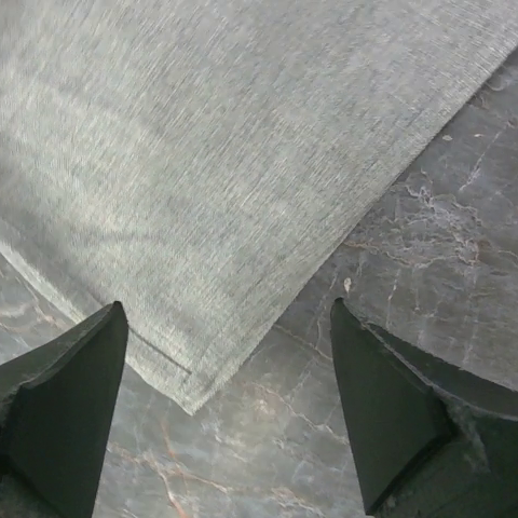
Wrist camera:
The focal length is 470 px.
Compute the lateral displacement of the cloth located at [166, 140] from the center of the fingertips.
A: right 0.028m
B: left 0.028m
B: left 0.028m
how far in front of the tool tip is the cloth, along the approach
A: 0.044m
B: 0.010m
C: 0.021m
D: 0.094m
D: 0.094m
